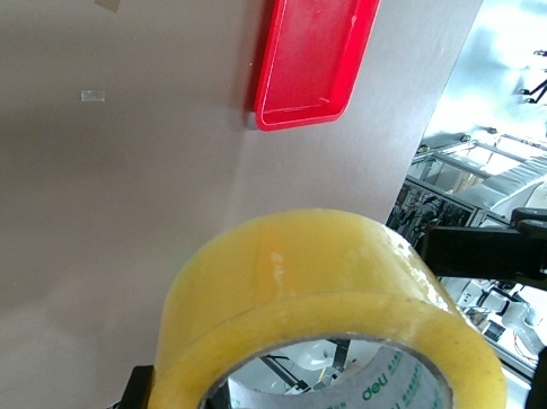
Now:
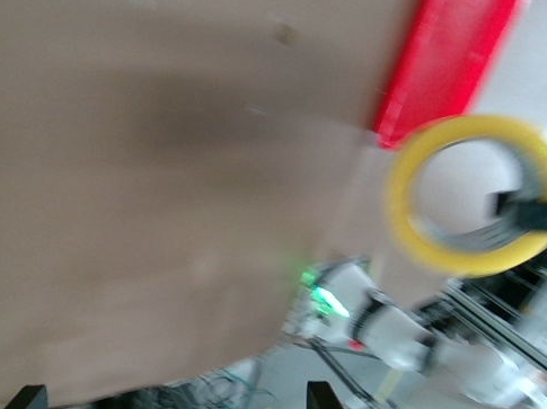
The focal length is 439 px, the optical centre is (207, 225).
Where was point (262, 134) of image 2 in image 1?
[107, 126]
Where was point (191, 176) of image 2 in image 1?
[18, 187]
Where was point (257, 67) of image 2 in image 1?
[79, 41]
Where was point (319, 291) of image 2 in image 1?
hidden
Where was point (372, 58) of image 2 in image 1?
[233, 25]
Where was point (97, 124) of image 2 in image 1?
out of view
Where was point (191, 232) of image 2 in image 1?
[38, 255]
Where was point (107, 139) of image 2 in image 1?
out of view
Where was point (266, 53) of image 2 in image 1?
[88, 23]
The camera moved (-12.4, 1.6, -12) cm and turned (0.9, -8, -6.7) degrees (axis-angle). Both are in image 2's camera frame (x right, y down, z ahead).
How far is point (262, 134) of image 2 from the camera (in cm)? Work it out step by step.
Same point in image 1: (107, 126)
Lens distortion: small
With the camera's turn undone = (107, 126) rotated by (-0.9, 8, 6.7) degrees = (181, 128)
Shift in x = 181 - 262 = -81 px
Pixels from centre = 181 - 207 = -26 px
Depth = (focal length * move right - pixels from centre * move ahead) / shift = (439 * (-12.4) - (-26) * (-12)) / (-81) = (-5443.6 - 312) / (-81) = -5755.6 / (-81) = 71.1 cm
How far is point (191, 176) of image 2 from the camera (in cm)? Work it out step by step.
Same point in image 1: (18, 187)
Lens distortion: small
With the camera's turn undone = (18, 187) rotated by (-0.9, 8, 6.7) degrees = (92, 178)
Shift in x = 92 - 191 = -99 px
Pixels from centre = 92 - 207 = -115 px
Depth = (focal length * move right - pixels from centre * move ahead) / shift = (439 * (-12.4) - (-115) * (-12)) / (-99) = (-5443.6 - 1380) / (-99) = -6823.6 / (-99) = 68.9 cm
